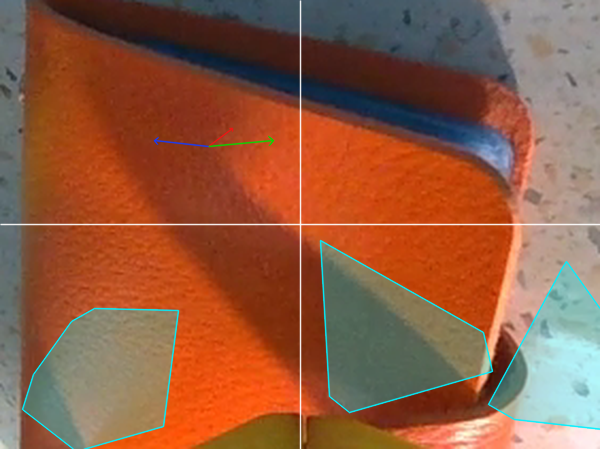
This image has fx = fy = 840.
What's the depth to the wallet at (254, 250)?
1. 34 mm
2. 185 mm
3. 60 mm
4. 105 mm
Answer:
4. 105 mm
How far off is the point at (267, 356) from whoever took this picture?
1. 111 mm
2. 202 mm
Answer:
1. 111 mm
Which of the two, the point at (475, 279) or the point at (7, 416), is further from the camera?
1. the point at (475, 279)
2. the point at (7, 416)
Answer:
2. the point at (7, 416)
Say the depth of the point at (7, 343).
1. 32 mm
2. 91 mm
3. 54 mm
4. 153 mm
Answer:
4. 153 mm
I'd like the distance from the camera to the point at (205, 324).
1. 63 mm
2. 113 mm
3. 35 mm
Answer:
2. 113 mm
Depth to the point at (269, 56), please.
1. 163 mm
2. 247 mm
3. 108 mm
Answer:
3. 108 mm
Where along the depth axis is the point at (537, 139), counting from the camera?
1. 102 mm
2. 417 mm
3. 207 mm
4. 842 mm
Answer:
1. 102 mm
